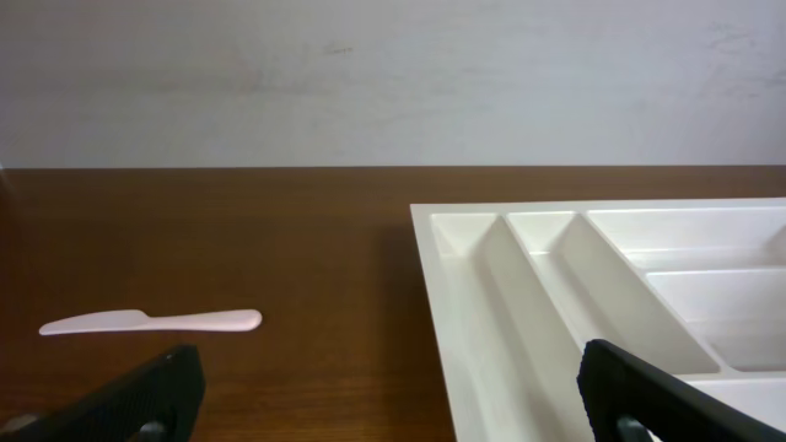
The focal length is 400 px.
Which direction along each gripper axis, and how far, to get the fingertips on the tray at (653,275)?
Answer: 21.8 cm to the right, 11.4 cm down and 20.8 cm forward
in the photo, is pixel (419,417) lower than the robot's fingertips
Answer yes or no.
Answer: Yes
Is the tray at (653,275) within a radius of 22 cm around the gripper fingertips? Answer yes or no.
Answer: No
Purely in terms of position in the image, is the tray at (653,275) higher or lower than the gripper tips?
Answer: Higher
